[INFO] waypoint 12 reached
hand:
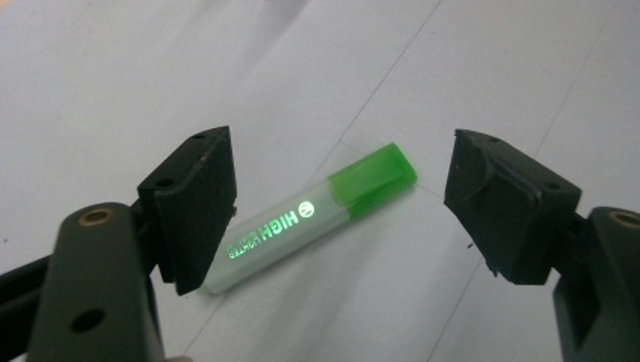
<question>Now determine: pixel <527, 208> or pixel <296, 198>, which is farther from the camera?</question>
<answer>pixel <296, 198></answer>
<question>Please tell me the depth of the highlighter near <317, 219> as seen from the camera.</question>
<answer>about 159 mm</answer>
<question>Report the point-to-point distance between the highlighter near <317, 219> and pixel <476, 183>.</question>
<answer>about 81 mm</answer>
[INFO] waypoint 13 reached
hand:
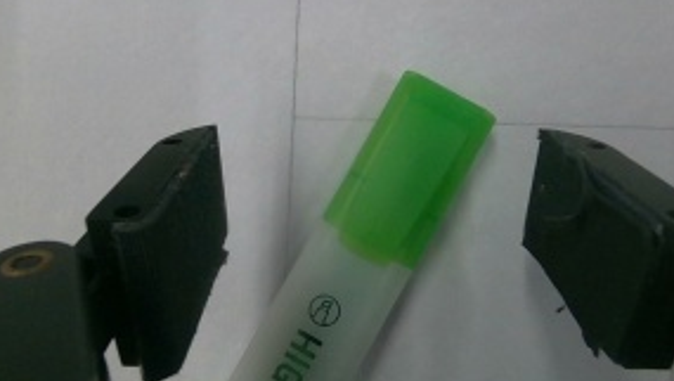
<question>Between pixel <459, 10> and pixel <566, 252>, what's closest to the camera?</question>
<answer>pixel <566, 252></answer>
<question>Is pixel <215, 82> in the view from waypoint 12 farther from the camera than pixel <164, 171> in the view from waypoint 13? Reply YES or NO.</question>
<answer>YES</answer>
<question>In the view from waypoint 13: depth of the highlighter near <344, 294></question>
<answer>about 115 mm</answer>
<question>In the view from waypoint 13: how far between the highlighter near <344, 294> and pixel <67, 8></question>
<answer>about 109 mm</answer>
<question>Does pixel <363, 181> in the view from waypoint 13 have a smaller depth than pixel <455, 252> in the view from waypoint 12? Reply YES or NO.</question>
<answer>YES</answer>
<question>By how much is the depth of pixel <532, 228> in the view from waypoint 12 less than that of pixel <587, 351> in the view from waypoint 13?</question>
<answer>43 mm</answer>
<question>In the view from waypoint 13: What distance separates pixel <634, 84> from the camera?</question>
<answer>about 124 mm</answer>
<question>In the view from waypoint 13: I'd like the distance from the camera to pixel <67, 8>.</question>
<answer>about 143 mm</answer>
